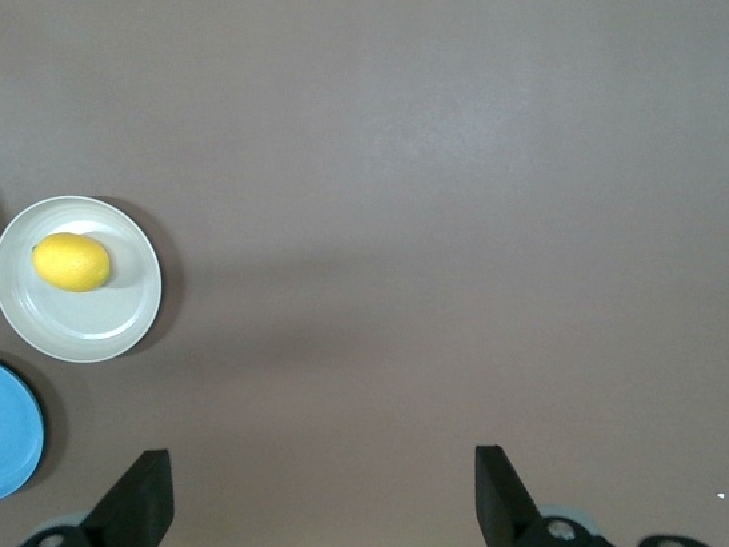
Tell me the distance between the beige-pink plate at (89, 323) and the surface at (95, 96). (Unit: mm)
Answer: 265 millimetres
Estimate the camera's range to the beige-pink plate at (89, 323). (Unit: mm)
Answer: 611 millimetres
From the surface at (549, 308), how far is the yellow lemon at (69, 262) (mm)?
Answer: 542 millimetres
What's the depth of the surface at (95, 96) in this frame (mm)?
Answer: 581 millimetres
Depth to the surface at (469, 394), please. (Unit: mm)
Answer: 634 millimetres
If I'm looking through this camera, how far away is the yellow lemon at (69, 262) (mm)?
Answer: 543 millimetres
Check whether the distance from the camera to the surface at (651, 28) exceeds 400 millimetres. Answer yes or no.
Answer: Yes
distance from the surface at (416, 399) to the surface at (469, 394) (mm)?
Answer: 65 millimetres
